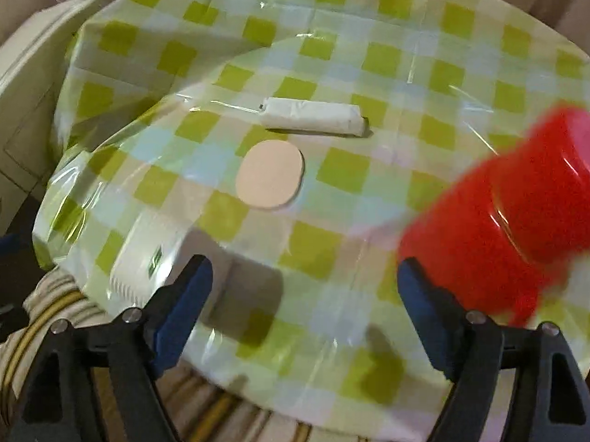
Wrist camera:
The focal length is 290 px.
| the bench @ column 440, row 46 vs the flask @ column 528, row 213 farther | bench |
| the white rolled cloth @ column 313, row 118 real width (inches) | 2 |
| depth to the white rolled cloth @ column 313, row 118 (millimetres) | 361 |
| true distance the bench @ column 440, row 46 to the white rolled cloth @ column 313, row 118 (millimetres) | 257 |
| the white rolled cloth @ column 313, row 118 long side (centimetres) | 14 |
